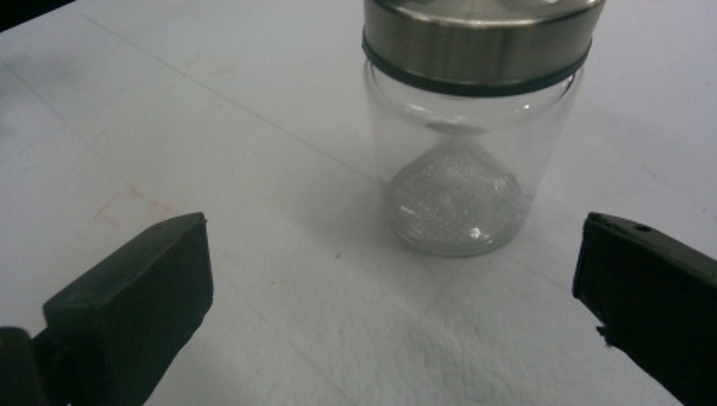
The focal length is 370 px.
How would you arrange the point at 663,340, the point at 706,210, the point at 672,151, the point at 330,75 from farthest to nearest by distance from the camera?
the point at 330,75, the point at 672,151, the point at 706,210, the point at 663,340

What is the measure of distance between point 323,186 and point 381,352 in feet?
0.32

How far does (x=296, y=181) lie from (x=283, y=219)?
0.089 feet

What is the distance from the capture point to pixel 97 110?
29.1 centimetres

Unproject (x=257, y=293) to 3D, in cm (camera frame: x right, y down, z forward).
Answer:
(-4.9, 4.4, 17.9)

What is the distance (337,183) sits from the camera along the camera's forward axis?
21.4 centimetres

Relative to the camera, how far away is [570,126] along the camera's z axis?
219 mm

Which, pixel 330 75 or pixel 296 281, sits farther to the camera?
pixel 330 75

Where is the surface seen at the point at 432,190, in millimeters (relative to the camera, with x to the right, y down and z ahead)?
(41, -7, 203)

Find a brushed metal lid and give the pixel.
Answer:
(479,32)

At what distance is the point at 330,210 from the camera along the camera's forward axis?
0.20m

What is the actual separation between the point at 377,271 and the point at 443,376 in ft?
0.18

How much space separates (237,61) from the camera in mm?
309

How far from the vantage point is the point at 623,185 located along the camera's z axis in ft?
0.62

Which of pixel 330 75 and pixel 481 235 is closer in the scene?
pixel 481 235

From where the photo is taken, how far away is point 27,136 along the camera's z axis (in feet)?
0.92

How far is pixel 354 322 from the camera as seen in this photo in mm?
164

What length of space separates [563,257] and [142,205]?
234 millimetres
